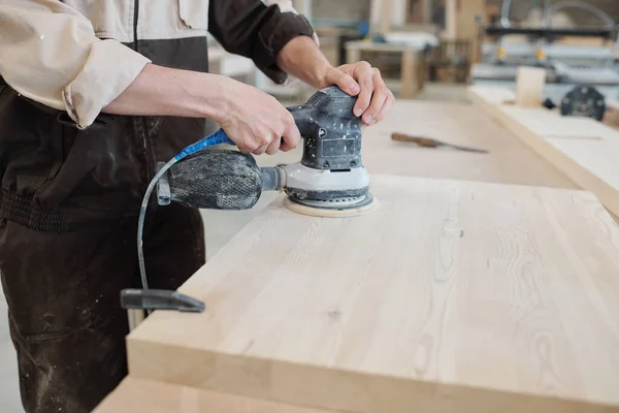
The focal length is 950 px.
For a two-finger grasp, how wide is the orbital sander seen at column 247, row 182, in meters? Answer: About 0.178 meters across.
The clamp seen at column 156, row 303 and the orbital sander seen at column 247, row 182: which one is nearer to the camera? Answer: That would be the clamp.
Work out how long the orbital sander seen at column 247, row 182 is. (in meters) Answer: Around 0.387 meters long.
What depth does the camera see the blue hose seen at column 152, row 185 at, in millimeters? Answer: Maybe 1419 millimeters.
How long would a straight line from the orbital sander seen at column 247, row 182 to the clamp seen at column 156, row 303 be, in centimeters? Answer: I'd say 30.2 centimeters.
